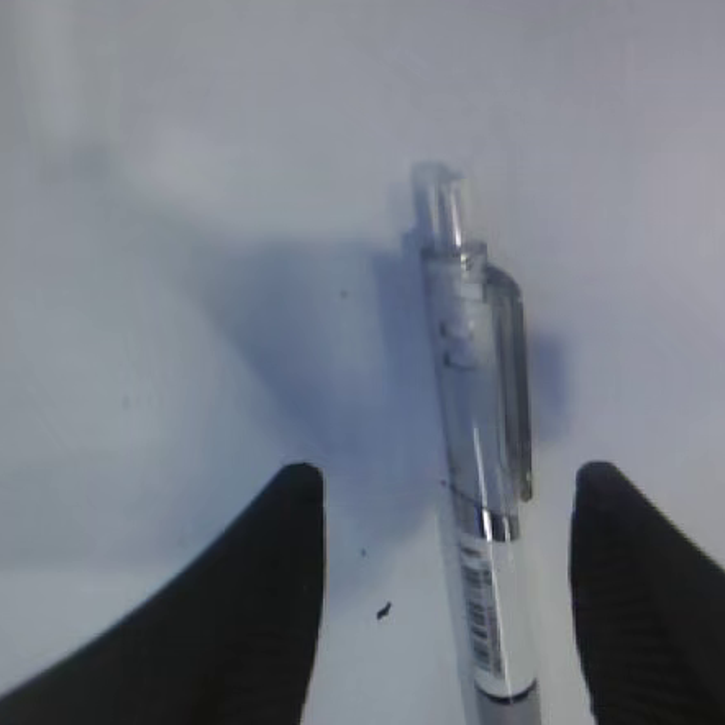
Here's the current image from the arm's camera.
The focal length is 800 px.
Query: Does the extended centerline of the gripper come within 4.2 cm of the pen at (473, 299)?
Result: Yes
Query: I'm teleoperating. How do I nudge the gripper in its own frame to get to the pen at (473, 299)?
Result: Right by 0.3 cm, up by 3.0 cm and forward by 1.5 cm
